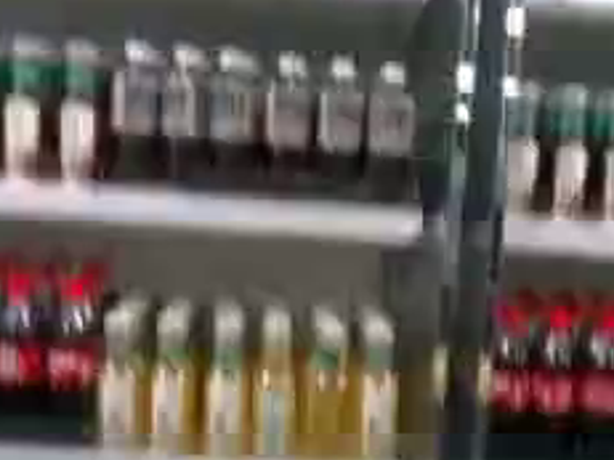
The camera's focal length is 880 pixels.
Compute the depth of pixel [413, 144] in camera coordinates.
Answer: 1.27 meters.
how far away is pixel [410, 14] from the camera in this shot
Answer: 1.35 meters from the camera.
please estimate depth for pixel [333, 301]
Answer: Maybe 1.50 meters.
Depth of pixel [219, 163] from the viewer?
Answer: 1.26 meters.
Range to pixel [612, 235]?
Answer: Close to 1.23 meters.
